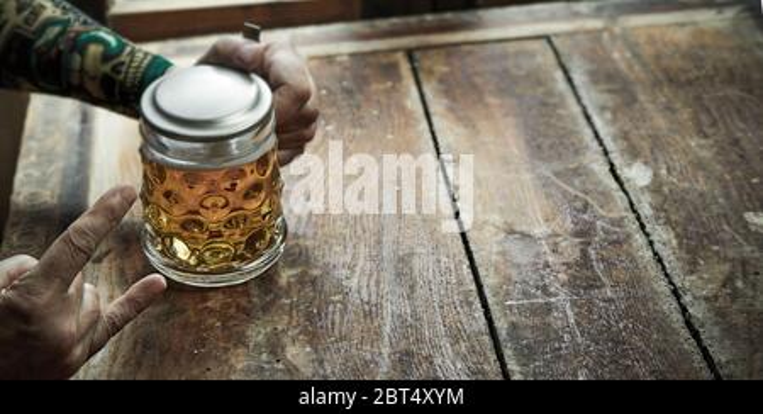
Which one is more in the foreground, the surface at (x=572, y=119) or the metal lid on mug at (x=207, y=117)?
metal lid on mug at (x=207, y=117)
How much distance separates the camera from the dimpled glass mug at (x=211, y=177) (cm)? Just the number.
107.2
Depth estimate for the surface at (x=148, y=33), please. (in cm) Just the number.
143.6
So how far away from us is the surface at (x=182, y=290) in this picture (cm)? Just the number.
114.1
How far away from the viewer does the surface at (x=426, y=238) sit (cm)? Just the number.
118.6
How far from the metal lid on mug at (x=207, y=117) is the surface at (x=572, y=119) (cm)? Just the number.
37.1
